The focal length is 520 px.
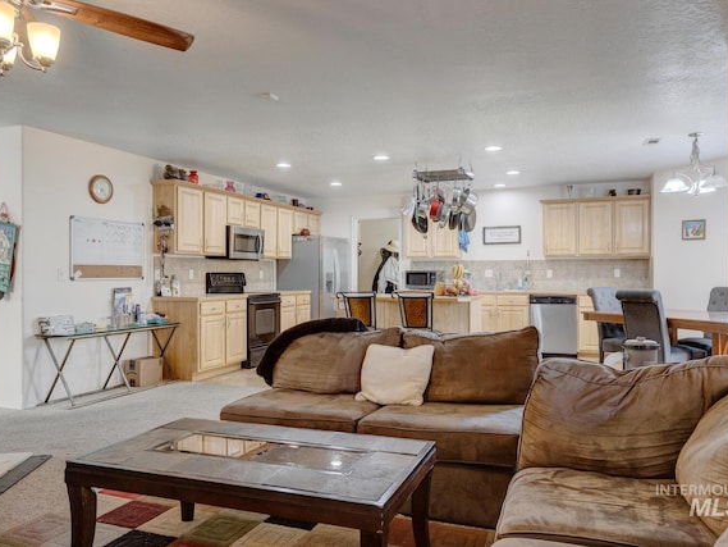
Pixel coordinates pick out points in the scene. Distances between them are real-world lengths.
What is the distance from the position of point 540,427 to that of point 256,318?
17.2 ft

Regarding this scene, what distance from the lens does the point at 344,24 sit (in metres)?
2.75

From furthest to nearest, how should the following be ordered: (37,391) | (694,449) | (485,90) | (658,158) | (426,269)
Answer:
1. (426,269)
2. (658,158)
3. (37,391)
4. (485,90)
5. (694,449)

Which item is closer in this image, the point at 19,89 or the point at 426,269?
the point at 19,89

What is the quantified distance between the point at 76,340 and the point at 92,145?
76.4 inches

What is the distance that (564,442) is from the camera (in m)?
1.89

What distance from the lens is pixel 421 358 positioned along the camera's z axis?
2946mm

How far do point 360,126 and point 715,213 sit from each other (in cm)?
470

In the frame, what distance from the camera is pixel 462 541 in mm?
2234

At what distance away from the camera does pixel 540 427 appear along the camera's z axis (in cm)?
196

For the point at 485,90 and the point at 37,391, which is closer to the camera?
the point at 485,90

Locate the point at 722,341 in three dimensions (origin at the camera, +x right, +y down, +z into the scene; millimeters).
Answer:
(2899, 549, 4184)

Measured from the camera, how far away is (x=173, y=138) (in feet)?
16.6

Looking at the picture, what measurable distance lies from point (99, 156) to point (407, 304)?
3.49 m

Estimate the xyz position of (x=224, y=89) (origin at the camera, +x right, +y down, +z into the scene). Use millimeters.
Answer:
(-985, -1302, 3712)

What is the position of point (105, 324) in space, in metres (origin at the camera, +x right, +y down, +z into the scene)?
(-2.66, 0.53, 5.43)

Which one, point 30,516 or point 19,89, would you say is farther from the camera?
point 19,89

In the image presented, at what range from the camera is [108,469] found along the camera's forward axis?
1.90 m

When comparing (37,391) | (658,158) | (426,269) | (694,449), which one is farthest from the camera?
(426,269)

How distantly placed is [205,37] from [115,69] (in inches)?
33.4

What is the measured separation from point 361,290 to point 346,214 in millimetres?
1995

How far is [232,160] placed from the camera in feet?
19.8

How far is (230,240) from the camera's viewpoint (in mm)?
6645
